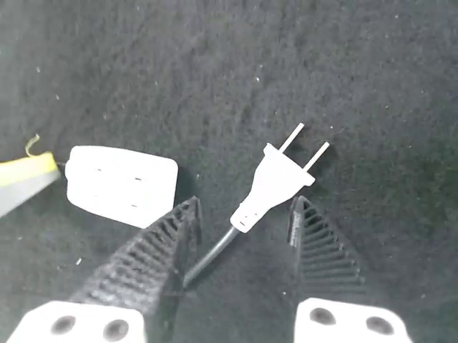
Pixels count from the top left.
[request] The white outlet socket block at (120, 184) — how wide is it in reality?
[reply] 32 millimeters
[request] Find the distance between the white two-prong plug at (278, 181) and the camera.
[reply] 139 millimeters
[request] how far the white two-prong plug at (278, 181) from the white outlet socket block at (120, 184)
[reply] 69 millimeters
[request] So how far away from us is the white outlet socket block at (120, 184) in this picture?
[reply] 144 millimeters
